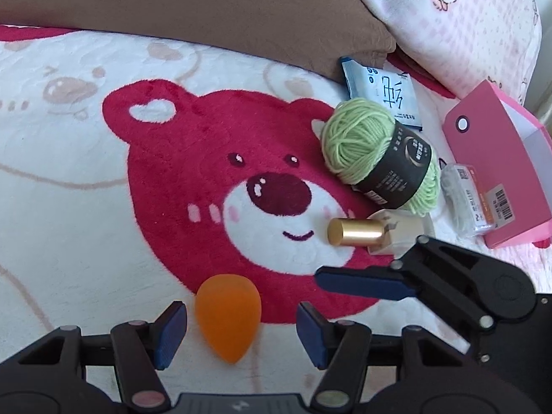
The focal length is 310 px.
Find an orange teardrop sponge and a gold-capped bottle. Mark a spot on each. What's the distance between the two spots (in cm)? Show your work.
Orange teardrop sponge: pixel (226, 320), depth: about 17.6 cm
Gold-capped bottle: pixel (374, 232), depth: about 24.2 cm
Difference in the image plane: about 12.9 cm
Depth difference = 24.2 - 17.6 = 6.6 cm
Distance = sqrt(difference in the image plane^2 + depth difference^2) = sqrt(12.9^2 + 6.6^2) = 14.5 cm
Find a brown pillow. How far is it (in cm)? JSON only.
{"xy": [151, 14], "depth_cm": 24.2}
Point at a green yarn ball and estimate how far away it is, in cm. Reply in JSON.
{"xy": [374, 158], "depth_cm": 22.4}
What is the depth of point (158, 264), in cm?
19.8
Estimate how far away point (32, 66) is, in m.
0.21
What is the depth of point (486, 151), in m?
0.30
